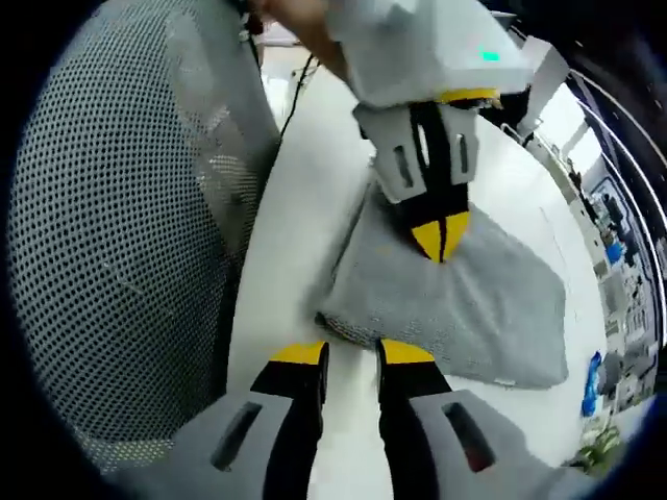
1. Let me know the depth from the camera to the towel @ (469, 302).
15.6 cm
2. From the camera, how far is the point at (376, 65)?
6.5 cm
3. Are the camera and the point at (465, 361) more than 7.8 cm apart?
yep
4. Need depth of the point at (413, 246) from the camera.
16.8 cm
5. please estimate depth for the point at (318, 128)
22.1 cm
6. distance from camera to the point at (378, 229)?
16.7 cm
